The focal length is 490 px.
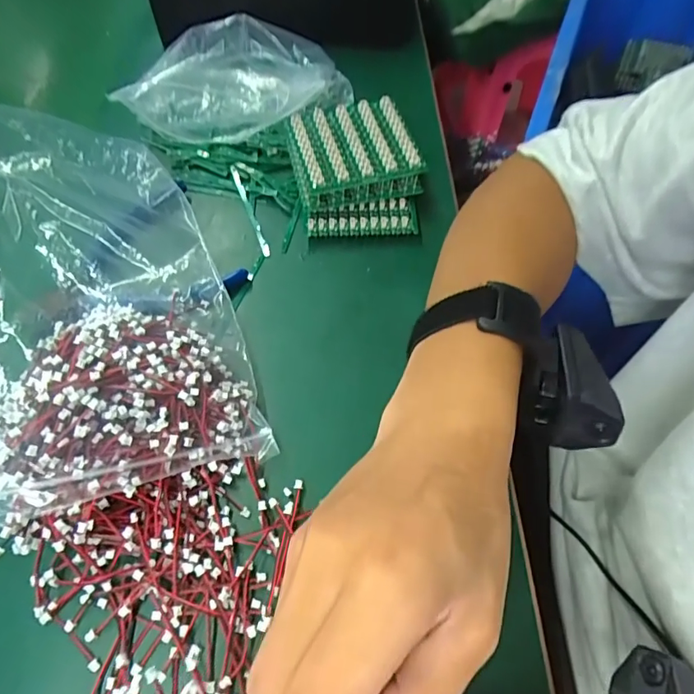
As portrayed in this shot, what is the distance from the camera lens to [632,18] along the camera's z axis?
72.6 centimetres

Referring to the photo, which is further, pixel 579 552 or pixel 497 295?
pixel 579 552

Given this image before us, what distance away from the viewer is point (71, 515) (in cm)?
24.1

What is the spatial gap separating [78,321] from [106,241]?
0.167ft

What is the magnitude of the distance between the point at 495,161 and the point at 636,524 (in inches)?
30.94

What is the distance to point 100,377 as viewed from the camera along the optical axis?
0.252 meters

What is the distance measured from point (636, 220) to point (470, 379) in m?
0.145

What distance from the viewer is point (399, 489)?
0.165 metres

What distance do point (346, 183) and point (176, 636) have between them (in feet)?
0.955

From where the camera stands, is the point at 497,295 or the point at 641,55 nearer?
the point at 497,295

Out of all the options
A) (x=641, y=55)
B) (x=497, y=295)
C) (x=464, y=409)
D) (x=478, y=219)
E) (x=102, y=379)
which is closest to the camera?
(x=464, y=409)

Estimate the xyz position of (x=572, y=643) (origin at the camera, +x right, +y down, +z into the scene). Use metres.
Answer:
(0.160, 0.211, 0.349)

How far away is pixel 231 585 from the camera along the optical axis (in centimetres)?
24.5

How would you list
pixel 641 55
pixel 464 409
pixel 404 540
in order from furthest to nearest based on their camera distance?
pixel 641 55 > pixel 464 409 > pixel 404 540

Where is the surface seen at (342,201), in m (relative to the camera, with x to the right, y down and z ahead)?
(-0.003, -0.105, 0.356)

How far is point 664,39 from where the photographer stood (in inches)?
31.36

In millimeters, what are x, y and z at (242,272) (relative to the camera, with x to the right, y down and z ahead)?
(-71, -51, 338)

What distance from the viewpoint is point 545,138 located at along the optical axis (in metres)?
0.300

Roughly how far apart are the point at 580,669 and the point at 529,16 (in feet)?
3.504

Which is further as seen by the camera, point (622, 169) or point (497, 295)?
point (622, 169)

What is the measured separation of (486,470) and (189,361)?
0.176 metres

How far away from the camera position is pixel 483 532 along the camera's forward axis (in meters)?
0.164

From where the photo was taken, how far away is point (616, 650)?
0.330 m
